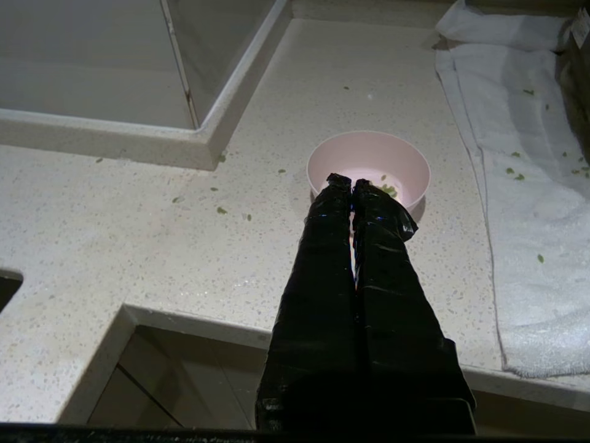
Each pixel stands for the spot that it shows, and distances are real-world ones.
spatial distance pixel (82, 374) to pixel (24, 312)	85 mm
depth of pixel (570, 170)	433 mm
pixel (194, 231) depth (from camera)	401 mm
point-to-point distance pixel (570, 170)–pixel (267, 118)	358 mm
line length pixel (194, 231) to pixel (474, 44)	499 mm
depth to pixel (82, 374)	313 mm
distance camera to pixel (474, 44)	599 mm
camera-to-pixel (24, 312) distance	348 mm
